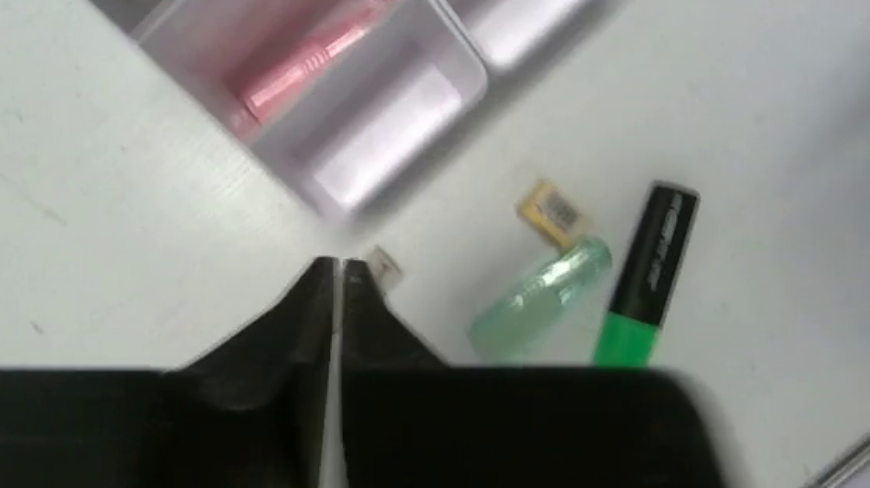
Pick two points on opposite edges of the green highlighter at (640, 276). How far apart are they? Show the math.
Real size ≈ 2.5 cm
Edges: (623, 270), (671, 287)
Size in pixels = √((671 - 623)² + (287 - 270)²) = 51 px
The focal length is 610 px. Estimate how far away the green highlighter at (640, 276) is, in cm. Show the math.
Distance from the camera = focal length · real size / size in pixels = 610 · 2.5 / 51 = 29.9 cm
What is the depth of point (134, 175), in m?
0.335
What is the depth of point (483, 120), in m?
0.322
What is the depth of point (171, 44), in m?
0.236
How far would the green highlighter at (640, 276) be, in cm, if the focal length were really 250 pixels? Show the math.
Distance from the camera = focal length · real size / size in pixels = 250 · 2.5 / 51 = 12.3 cm
